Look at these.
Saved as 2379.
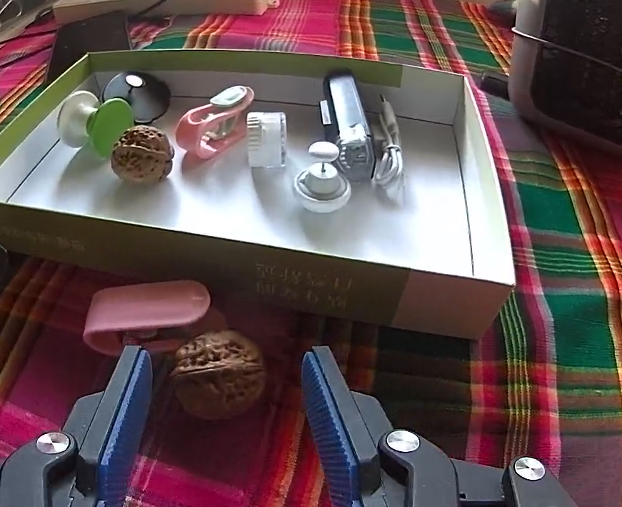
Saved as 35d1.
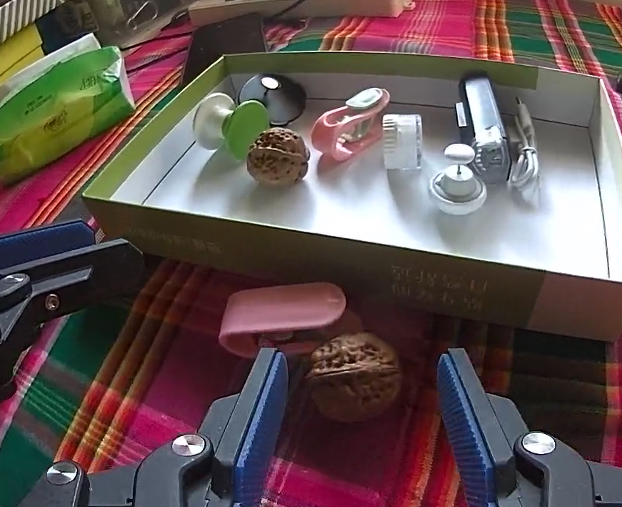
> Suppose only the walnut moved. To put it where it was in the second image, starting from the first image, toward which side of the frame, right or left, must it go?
right
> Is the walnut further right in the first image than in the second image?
no
